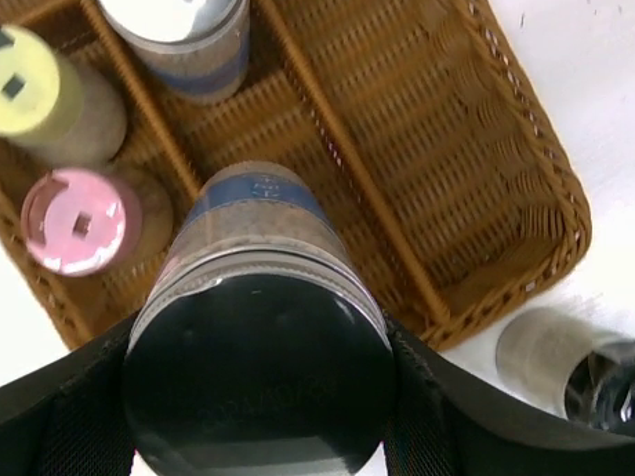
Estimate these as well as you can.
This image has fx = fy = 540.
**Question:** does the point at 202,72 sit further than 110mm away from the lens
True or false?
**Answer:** True

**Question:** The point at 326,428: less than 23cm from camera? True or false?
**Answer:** True

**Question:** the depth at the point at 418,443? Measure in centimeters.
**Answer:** 10cm

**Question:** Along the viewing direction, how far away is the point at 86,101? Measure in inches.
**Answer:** 10in

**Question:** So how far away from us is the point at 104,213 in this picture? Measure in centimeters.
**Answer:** 23cm

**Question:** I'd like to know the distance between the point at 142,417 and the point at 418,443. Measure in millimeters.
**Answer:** 54mm

